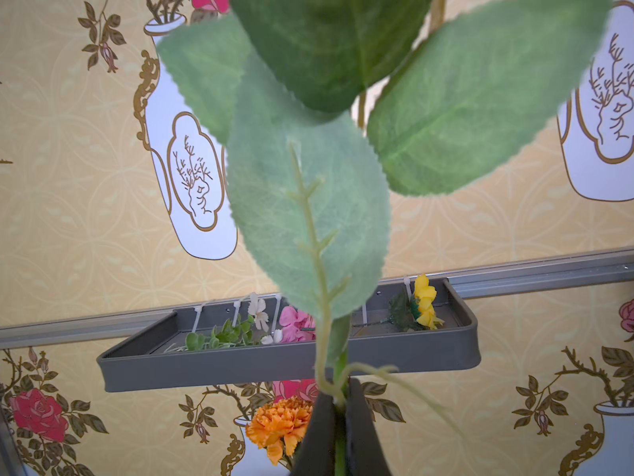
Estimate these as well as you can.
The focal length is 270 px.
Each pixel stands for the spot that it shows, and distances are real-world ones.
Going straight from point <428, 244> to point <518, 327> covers 16.6 cm.
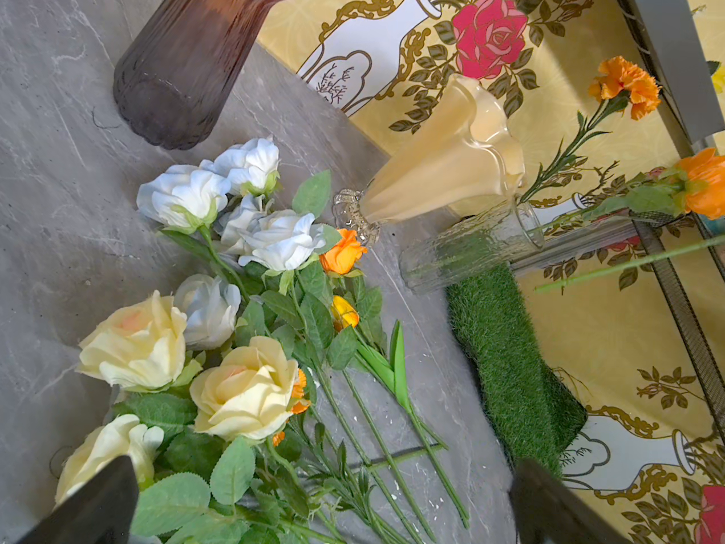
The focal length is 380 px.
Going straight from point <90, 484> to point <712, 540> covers 91.2 cm.
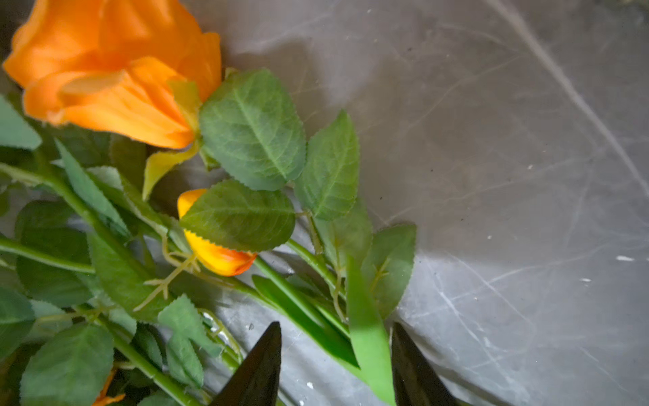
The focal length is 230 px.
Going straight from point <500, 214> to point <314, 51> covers 11.5 cm.
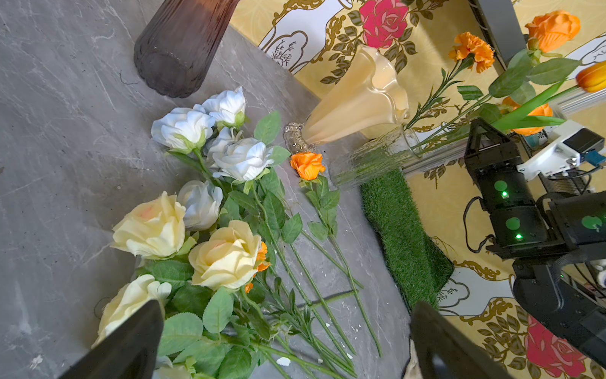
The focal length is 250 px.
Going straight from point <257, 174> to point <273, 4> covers 40.4 cm.
